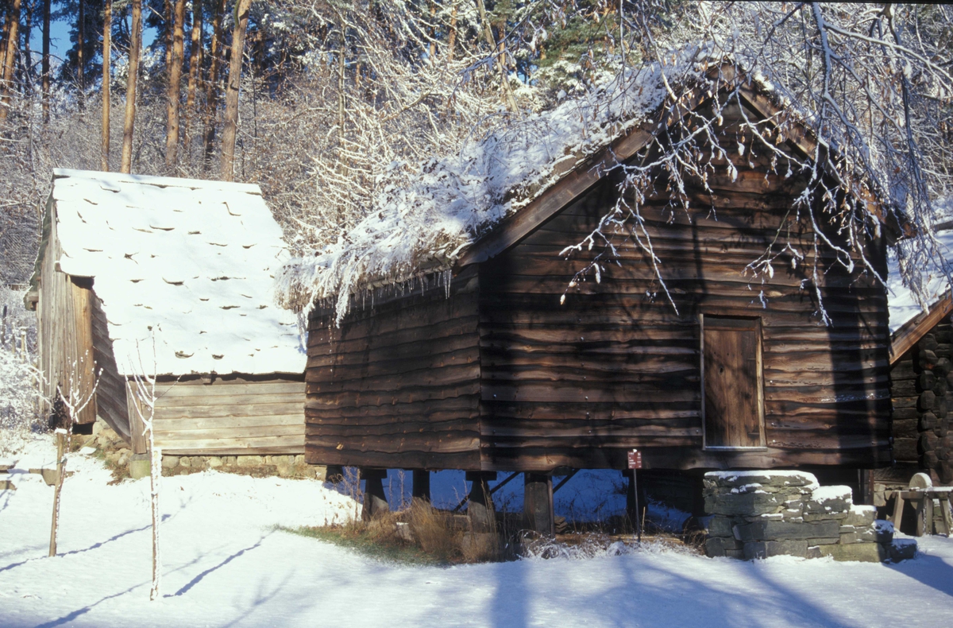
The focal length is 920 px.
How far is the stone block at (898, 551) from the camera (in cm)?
1028.9
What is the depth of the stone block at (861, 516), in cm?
1014.8
